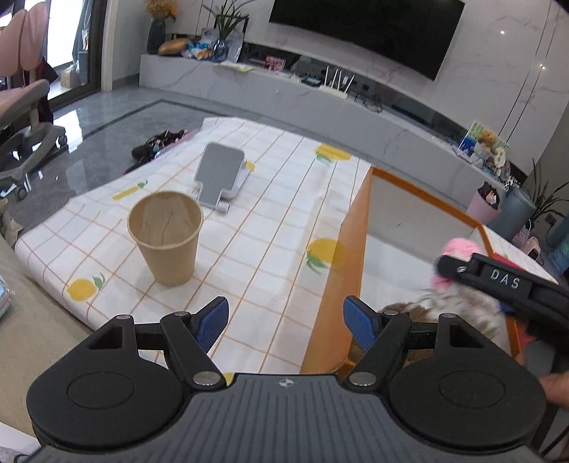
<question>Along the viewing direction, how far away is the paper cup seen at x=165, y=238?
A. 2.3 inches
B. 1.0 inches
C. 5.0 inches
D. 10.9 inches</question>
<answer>D</answer>
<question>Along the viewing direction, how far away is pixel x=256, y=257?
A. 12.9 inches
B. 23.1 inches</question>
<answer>A</answer>
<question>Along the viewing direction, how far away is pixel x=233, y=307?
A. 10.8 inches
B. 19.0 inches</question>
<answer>A</answer>
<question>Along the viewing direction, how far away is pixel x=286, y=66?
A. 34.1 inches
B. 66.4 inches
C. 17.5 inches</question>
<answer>B</answer>
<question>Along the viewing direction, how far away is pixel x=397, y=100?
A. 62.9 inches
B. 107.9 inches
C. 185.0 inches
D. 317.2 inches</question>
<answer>A</answer>
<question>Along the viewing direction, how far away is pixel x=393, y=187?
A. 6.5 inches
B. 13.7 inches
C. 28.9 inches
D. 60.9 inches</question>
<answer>B</answer>
